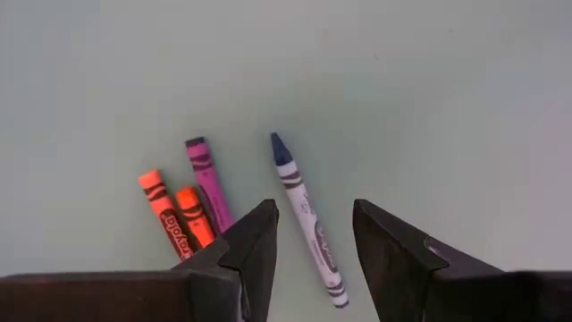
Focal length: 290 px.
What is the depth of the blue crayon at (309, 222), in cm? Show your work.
Physical size ~ 8.9 cm
Opposite edges: (272, 132), (344, 306)
Size in the image = sqrt((344 - 272)**2 + (306 - 132)**2) = 188 px
Distance = focal length * physical size / size in the image = 290 * 8.9 / 188 = 13.7 cm
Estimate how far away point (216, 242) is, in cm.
7.2
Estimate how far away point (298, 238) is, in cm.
13.3
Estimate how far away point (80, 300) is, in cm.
3.6
